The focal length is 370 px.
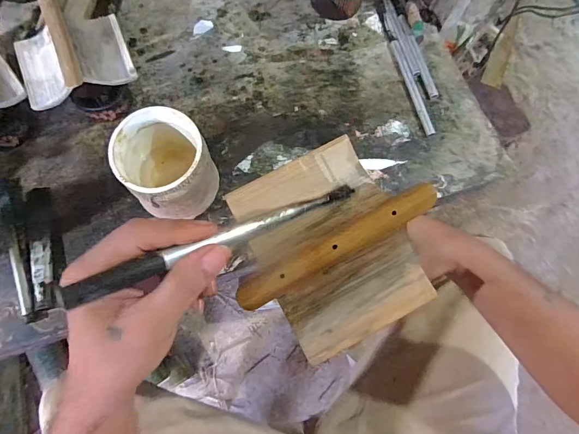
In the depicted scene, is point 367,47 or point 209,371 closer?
point 367,47

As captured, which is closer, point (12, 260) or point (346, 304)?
point (346, 304)

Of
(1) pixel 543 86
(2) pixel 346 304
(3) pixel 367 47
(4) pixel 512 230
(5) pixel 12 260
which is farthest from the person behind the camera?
(4) pixel 512 230

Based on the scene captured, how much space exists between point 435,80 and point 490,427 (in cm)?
47.3

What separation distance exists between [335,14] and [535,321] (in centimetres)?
49.6

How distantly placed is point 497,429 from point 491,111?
628mm

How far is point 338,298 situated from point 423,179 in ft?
0.943

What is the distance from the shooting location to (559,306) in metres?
0.318

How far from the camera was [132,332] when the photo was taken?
215 millimetres

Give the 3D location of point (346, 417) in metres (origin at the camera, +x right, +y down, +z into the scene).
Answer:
(0.076, 0.267, 0.492)

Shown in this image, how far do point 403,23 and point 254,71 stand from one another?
0.243 meters

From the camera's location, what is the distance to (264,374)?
3.044 feet

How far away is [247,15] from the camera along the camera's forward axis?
575mm

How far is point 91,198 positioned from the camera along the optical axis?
48.4 centimetres

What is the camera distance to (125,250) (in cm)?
21.5

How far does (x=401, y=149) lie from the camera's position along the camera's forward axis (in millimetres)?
525

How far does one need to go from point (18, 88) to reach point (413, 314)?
0.578 meters

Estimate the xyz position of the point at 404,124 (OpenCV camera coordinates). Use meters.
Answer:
(0.166, -0.135, 0.534)

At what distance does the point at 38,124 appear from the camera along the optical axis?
503 millimetres

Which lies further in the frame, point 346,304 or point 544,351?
point 544,351

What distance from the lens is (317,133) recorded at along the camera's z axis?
52.6cm

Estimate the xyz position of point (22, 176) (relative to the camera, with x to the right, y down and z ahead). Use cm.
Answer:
(-35.6, -5.4, 49.1)

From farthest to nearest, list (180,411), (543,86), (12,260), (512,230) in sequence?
(512,230) → (543,86) → (180,411) → (12,260)
